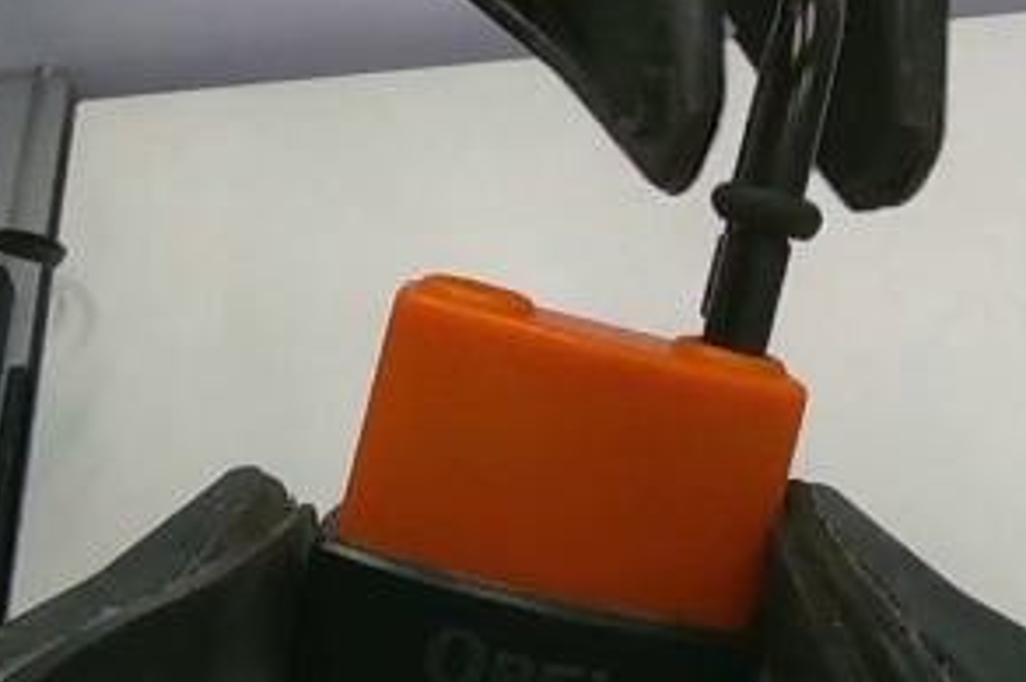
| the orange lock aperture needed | 2.7 centimeters |
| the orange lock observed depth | 13.0 centimeters |
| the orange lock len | 4.0 centimeters |
